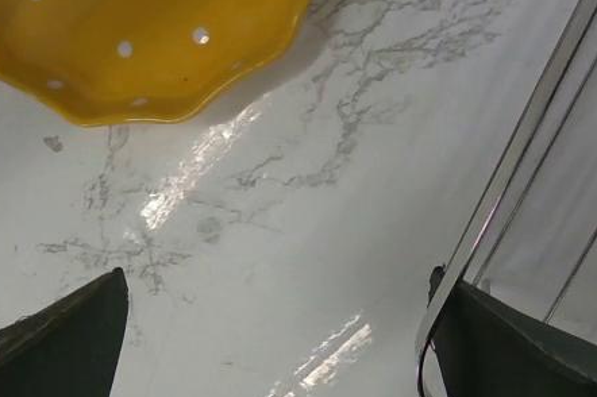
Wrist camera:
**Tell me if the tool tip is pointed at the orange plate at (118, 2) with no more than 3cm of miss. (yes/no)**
no

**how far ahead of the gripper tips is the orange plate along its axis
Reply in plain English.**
Approx. 14.6cm.

